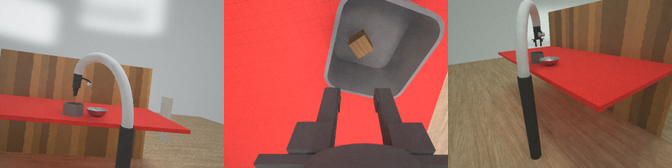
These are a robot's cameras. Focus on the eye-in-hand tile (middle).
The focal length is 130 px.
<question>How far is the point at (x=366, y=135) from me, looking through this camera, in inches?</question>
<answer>17.1in</answer>
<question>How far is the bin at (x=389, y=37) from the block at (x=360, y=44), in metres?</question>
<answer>0.059m</answer>
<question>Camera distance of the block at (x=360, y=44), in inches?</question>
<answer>8.1in</answer>
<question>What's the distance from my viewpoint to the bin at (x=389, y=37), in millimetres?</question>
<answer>221mm</answer>
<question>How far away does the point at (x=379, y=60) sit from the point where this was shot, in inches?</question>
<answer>9.9in</answer>
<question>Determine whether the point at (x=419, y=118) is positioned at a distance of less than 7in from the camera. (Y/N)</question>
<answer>N</answer>
